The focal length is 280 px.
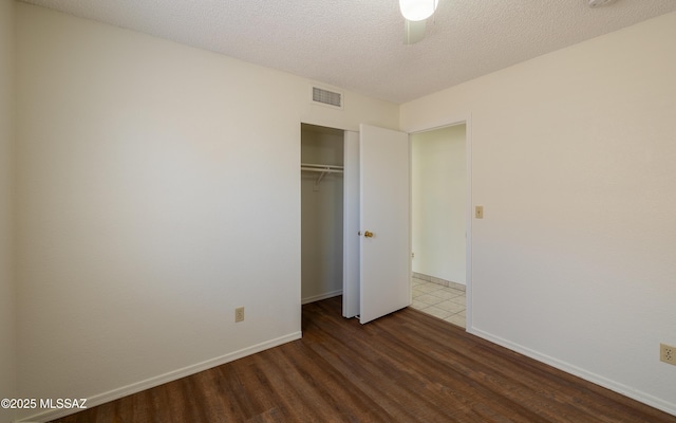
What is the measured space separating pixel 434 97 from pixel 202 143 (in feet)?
7.84

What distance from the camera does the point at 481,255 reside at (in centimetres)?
267

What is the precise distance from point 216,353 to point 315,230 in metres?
1.83

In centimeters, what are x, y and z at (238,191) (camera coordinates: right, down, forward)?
(-83, -16, 232)

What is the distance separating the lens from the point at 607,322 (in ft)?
6.44

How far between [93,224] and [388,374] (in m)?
2.28

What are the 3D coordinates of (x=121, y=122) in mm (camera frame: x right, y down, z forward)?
(-1433, -592, 1858)

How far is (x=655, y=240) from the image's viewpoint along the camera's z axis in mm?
1779

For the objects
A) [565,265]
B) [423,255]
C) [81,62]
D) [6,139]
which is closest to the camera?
[6,139]

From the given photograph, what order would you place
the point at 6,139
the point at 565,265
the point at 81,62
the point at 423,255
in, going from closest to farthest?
1. the point at 6,139
2. the point at 81,62
3. the point at 565,265
4. the point at 423,255

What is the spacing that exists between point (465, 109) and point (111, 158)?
2969 mm

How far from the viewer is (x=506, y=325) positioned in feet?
8.21

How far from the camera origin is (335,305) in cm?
354

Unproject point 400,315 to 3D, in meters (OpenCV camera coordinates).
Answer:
(0.72, 1.19, 3.20)

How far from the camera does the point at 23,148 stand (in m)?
1.60

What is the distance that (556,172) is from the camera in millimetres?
2186

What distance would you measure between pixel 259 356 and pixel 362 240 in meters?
1.42

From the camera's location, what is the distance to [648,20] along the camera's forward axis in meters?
1.78

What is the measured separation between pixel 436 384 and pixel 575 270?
4.39 feet

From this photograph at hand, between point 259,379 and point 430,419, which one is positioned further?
point 259,379

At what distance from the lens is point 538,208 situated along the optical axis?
2.29m

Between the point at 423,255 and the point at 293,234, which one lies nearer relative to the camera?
the point at 293,234

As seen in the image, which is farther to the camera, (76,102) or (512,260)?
(512,260)
